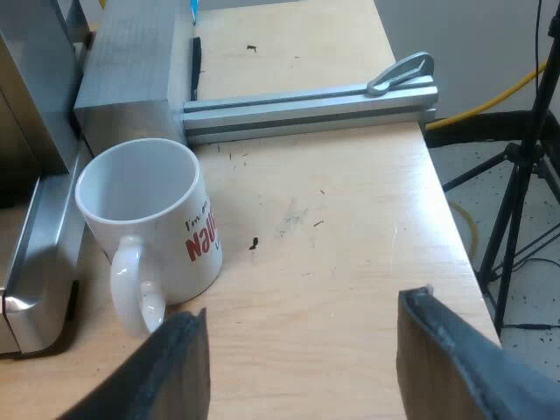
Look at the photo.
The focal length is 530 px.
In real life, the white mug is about 12.1 cm long.
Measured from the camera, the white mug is 41.2 cm away.
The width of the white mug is 7.4 cm.
